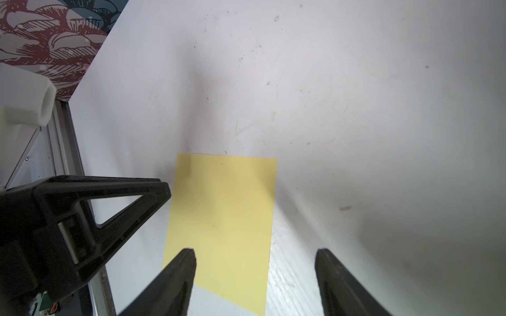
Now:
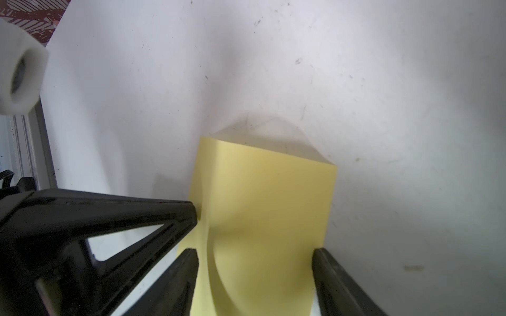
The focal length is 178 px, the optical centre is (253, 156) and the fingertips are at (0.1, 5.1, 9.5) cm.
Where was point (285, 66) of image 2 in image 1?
[260, 87]
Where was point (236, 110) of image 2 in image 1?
[228, 119]
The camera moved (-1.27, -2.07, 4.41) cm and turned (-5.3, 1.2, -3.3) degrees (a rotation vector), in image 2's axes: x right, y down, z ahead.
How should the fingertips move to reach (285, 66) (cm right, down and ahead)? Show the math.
In image 1: (260, 87)
Lens distortion: small
Without the rotation = (260, 87) rotated by (5.3, -1.2, 3.3) degrees = (261, 68)
Shift in x = 261 - 285 = -24 px
Pixels from centre = 261 - 253 = 8 px
Depth = (focal length · move right - pixels from centre · move ahead) / shift = (178 · (-1.27) - 8 · 4.41) / (-24) = (-226.06 - 35.28) / (-24) = -261.34 / (-24) = 10.9 cm
Right of the camera ≈ 1.9 cm
Down from the camera ≈ -5.2 cm
From the fingertips = (right, down, depth) - fingertips = (1.9, -5.2, 10.9) - (0.1, 5.1, 9.5) = (1.8, -10.3, 1.4) cm
Between the fingers? no
